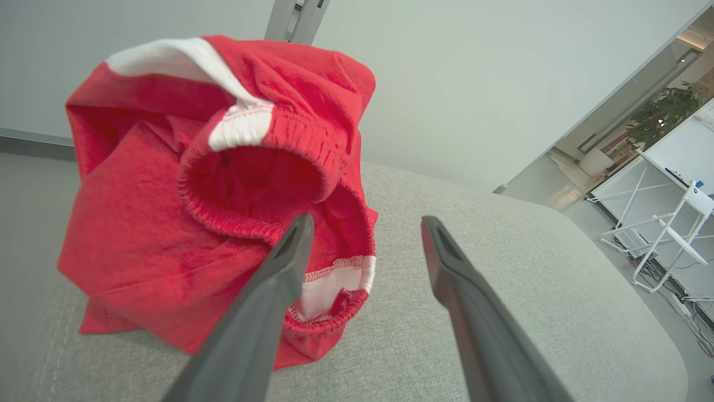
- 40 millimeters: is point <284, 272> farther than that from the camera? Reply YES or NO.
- YES
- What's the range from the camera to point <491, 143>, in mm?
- Approximately 896 millimeters
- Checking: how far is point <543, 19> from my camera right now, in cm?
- Approximately 60.5 centimeters
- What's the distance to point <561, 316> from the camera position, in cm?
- Approximately 38.8 centimeters
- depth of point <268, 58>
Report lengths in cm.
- Approximately 12.4 centimeters
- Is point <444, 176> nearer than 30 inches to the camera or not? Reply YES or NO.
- NO
